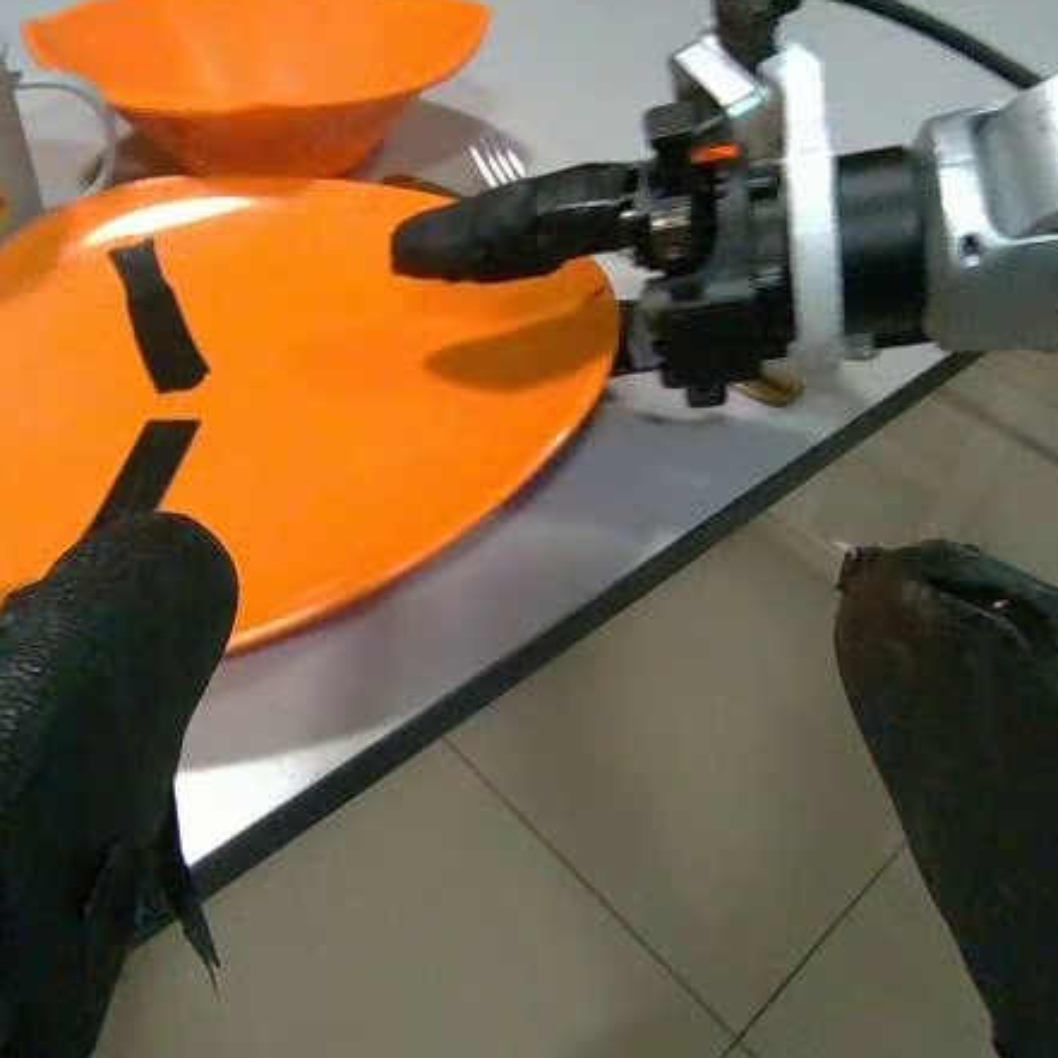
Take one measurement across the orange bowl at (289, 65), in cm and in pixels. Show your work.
Actual size: about 16.5 cm
Edges: (44, 65), (461, 65)
Size in the image = 461 - 44 = 417 px
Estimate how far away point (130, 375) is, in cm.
31.5
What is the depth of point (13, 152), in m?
0.333
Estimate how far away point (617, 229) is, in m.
0.253
